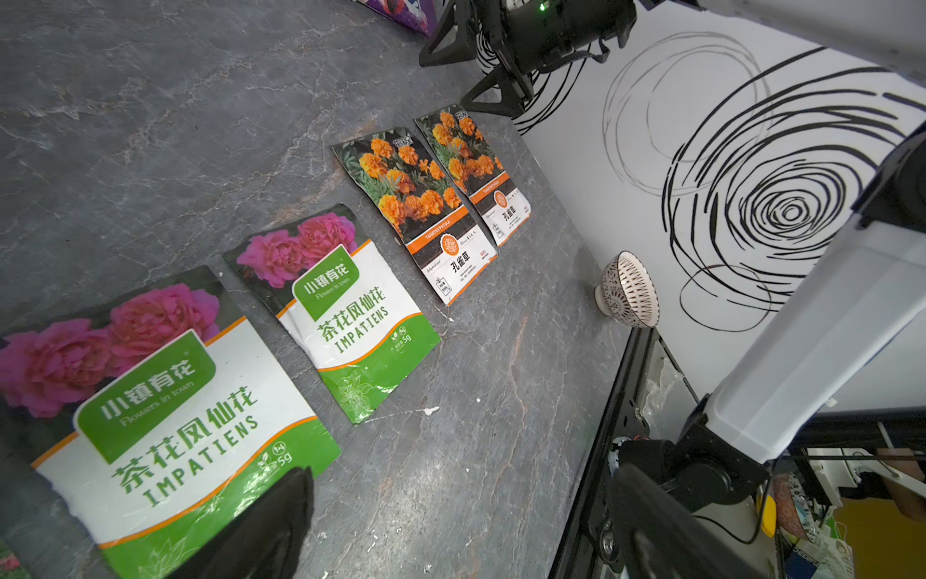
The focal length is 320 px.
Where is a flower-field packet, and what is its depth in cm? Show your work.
Location: (313, 268)
Endpoints: (281, 226), (401, 380)
Span in pixels = sqrt((401 - 281)^2 + (380 - 226)^2) = 195 px
Physical span: about 14.7 cm
Depth = focal length * physical span / span in pixels = 320 * 14.7 / 195 = 24.1 cm
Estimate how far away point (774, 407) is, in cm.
28.1
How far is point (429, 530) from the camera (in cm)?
24.8
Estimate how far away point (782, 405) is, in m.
0.278
